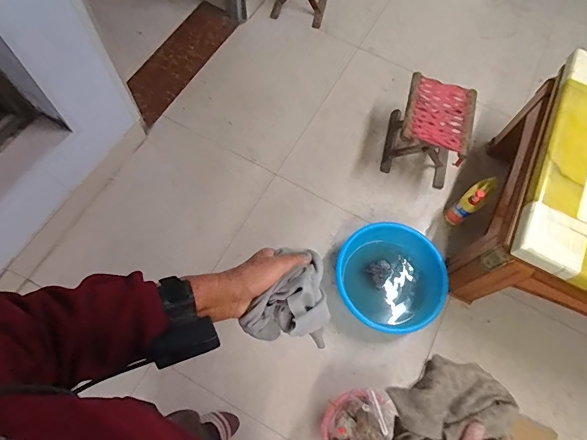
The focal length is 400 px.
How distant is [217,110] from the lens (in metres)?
1.82

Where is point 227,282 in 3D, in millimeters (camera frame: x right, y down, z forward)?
(-80, 75, 478)

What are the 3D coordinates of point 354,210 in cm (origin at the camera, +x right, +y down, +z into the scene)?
(24.6, -4.0, 161.2)

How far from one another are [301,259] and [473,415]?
0.847ft

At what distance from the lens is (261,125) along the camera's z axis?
1.81 metres

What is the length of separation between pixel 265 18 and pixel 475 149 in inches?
48.89

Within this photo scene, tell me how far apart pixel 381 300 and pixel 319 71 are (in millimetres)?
1146

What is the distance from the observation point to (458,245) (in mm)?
1528

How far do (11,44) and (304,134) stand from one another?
42.88 inches

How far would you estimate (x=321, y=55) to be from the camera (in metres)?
2.02

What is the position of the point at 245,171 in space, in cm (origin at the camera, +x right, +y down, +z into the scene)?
(-19.9, -20.3, 167.0)

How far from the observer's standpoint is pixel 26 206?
127.2 centimetres

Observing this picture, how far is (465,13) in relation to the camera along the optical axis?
227.7 centimetres

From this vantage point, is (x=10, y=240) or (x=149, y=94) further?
(x=149, y=94)

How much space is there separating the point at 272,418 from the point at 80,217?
41.23 inches

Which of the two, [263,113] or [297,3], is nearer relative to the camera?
[263,113]

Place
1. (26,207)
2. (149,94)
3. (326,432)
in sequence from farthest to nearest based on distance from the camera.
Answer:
(149,94) > (26,207) > (326,432)

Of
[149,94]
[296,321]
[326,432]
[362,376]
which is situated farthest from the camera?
[149,94]

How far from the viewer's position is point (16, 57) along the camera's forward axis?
1163 millimetres

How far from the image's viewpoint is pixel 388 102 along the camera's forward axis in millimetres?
1877

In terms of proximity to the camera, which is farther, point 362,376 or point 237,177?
point 237,177

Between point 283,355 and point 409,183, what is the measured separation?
884 mm

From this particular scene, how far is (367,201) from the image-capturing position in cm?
165.5
